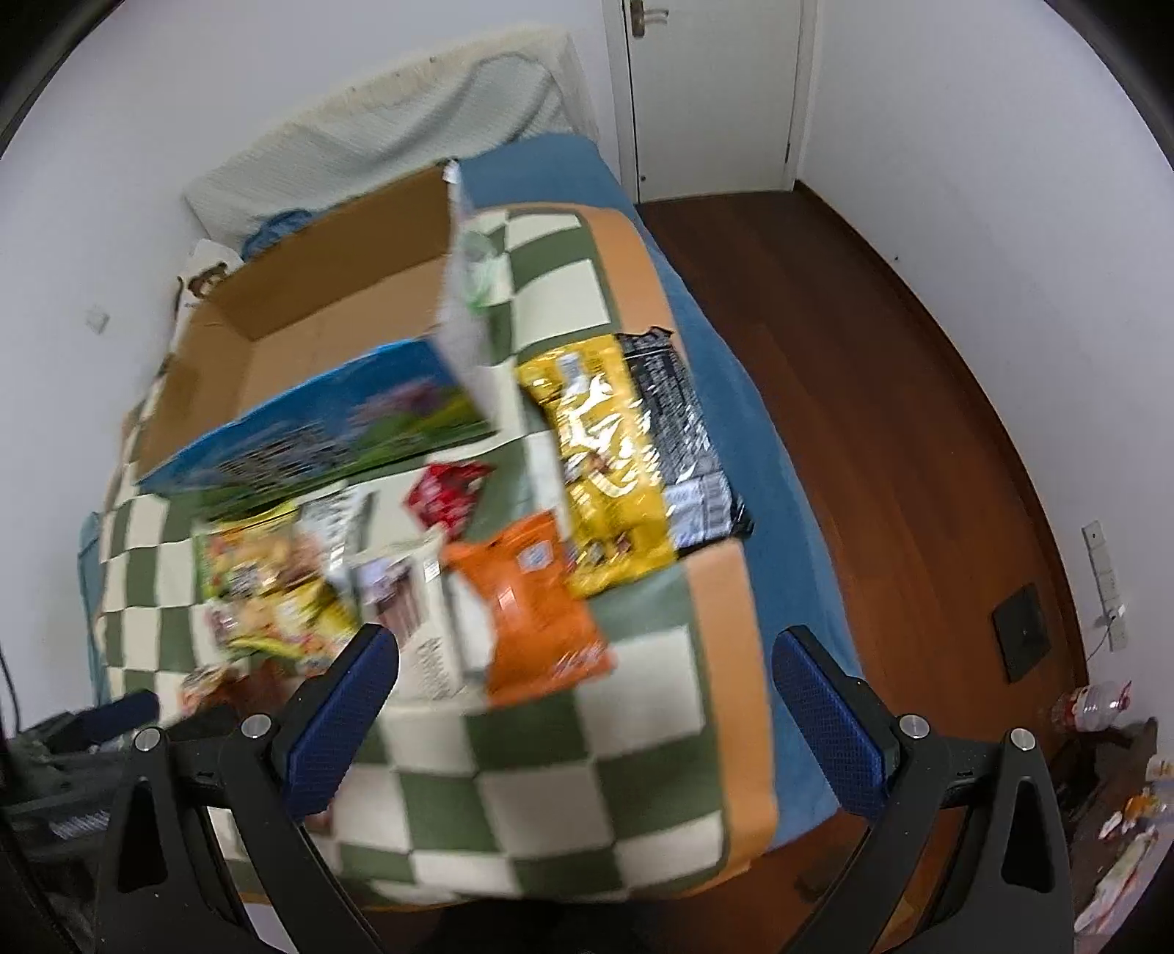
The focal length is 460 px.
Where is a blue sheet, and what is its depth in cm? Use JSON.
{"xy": [556, 166], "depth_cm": 113.7}
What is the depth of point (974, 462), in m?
1.105
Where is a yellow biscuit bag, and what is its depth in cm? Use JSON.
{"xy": [629, 528], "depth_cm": 30.0}
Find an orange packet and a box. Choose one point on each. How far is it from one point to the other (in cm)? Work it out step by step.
Orange packet: pixel (552, 643), depth ≈ 29.2 cm
Box: pixel (266, 365), depth ≈ 43.1 cm
Gap across the image ≈ 43.3 cm
Depth gap = 43.1 - 29.2 = 13.9 cm
Total distance = √(gap across the image² + depth gap²) = √(43.3² + 13.9²) = 45.5 cm
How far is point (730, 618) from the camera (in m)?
0.299
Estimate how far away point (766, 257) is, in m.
1.515
